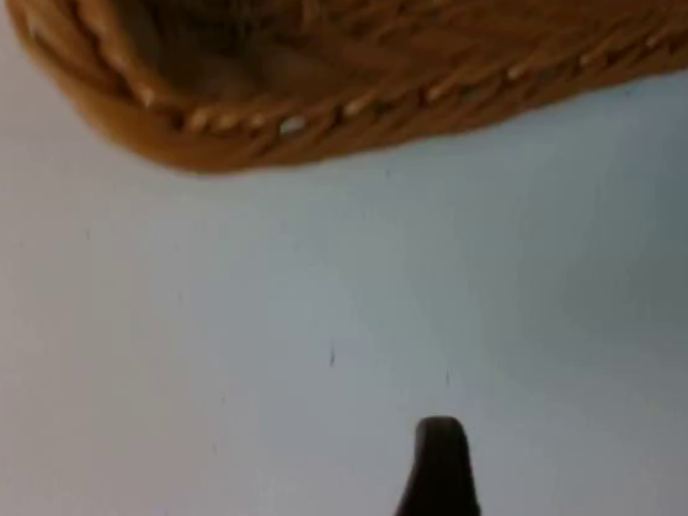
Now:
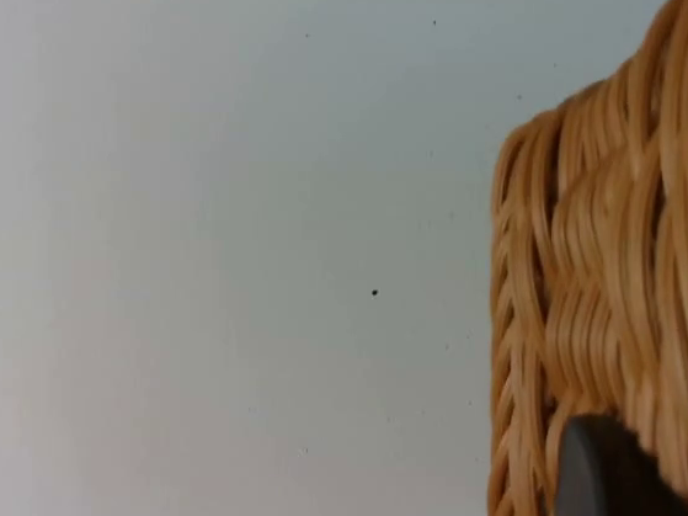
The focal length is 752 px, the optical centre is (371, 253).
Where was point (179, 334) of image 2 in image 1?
out of view
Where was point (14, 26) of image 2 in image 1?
out of view
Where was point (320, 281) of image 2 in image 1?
out of view
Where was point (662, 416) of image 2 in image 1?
moved
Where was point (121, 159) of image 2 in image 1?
out of view
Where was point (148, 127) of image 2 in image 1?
out of view
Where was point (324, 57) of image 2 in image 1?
out of view
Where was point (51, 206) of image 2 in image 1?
out of view
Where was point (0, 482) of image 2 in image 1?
out of view
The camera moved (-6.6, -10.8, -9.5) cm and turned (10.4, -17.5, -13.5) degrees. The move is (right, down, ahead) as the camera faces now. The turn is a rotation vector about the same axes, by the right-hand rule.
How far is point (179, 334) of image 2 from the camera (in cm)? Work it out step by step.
In image 1: out of view, so can't triangulate
Estimated depth ≈ 30.1 cm
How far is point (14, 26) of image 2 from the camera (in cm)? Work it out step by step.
In image 1: out of view, so can't triangulate
Estimated depth ≈ 30.2 cm
